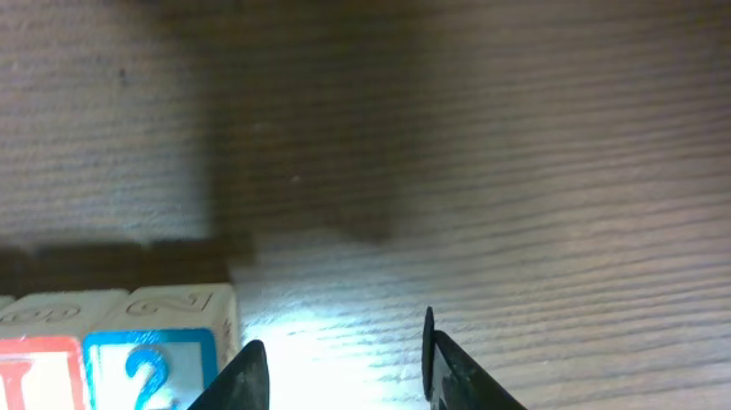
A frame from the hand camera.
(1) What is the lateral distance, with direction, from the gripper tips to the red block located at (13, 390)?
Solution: 7.3 cm to the left
